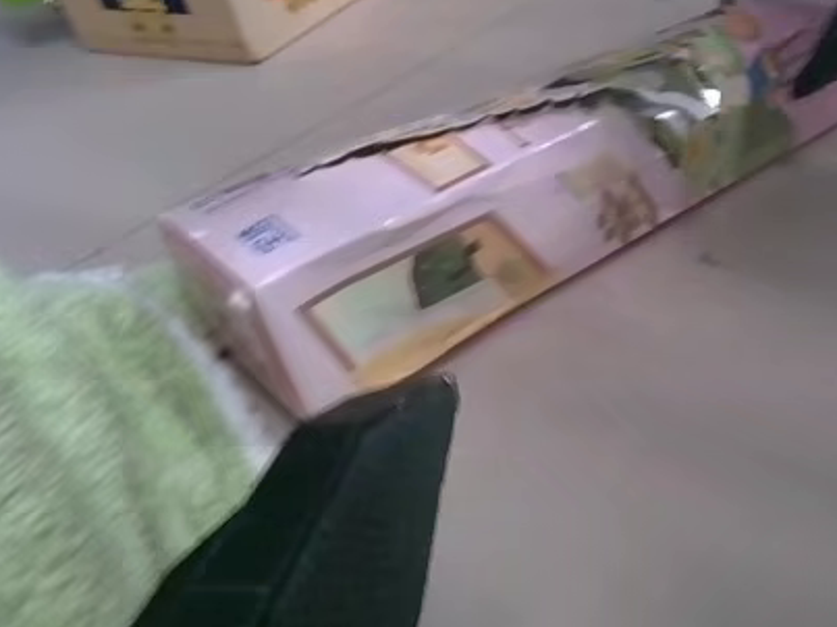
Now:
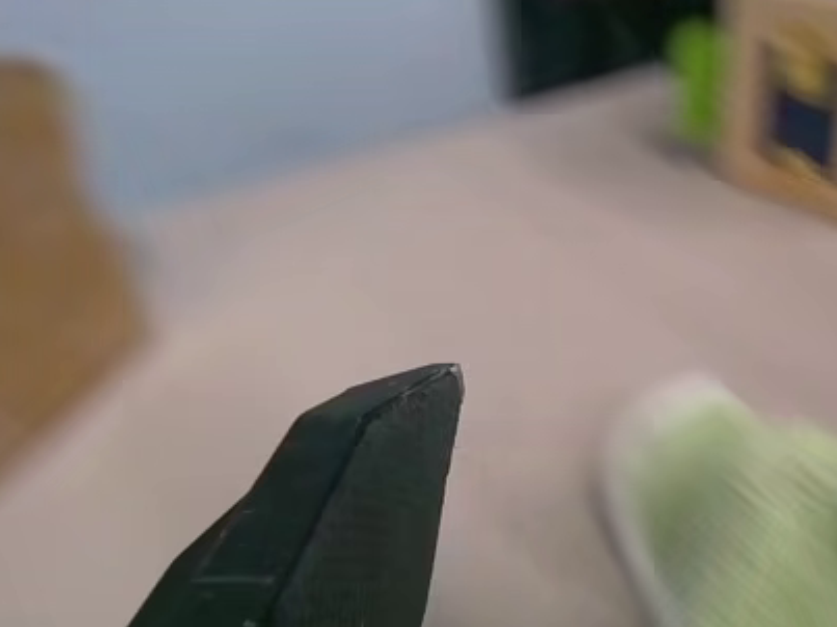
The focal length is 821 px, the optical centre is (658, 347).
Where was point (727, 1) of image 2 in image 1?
out of view
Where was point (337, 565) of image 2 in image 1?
on the gripper
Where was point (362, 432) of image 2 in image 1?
on the gripper
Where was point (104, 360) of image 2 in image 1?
out of view
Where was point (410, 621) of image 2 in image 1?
on the gripper
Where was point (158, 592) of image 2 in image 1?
on the gripper
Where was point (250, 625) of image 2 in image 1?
on the gripper
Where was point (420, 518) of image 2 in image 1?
on the gripper
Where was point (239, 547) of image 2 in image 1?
on the gripper
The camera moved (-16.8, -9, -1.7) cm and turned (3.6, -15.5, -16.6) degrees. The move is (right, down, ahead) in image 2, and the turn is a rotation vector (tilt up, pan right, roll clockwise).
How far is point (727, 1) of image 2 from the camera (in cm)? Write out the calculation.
Same point in image 1: out of view, so can't triangulate
Depth by eye ~ 46.1 cm
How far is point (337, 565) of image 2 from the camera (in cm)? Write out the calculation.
Same point in image 1: it moves with the camera, so can't triangulate
Depth by eye ~ 6.6 cm
